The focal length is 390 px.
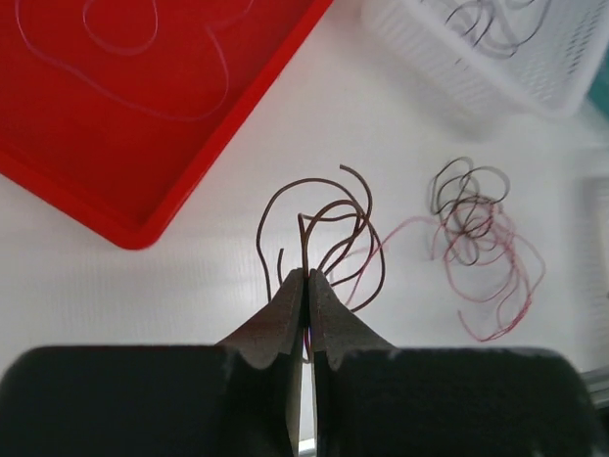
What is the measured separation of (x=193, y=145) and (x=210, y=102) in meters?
0.046

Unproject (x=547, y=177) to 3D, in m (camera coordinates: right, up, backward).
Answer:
(0.316, 0.066, -0.490)

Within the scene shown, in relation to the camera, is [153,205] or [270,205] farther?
[270,205]

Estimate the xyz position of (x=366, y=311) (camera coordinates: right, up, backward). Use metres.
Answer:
(0.065, -0.087, -0.402)

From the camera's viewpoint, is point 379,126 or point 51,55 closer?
point 51,55

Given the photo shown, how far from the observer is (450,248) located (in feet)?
1.439

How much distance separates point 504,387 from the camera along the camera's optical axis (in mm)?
31

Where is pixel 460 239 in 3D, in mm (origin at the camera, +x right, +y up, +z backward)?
(182, -13, -444)

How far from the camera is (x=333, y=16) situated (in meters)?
0.424

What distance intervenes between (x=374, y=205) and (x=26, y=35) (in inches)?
13.97

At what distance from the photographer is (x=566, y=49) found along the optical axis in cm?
42.4

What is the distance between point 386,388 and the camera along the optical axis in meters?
0.031

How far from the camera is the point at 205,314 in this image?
357 mm

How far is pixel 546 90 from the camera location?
41.0 centimetres

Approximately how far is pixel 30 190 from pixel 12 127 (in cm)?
10.6

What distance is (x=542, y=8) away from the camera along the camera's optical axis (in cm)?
49.4

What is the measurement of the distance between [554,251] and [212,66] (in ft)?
1.519

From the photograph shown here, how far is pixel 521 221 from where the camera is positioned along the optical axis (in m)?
0.471

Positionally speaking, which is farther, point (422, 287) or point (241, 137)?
point (422, 287)

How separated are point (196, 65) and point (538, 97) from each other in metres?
0.363

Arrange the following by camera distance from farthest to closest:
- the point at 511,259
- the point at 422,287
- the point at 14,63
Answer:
the point at 511,259 > the point at 422,287 > the point at 14,63

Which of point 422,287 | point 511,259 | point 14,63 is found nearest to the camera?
point 14,63

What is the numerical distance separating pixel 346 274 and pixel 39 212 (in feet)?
0.934
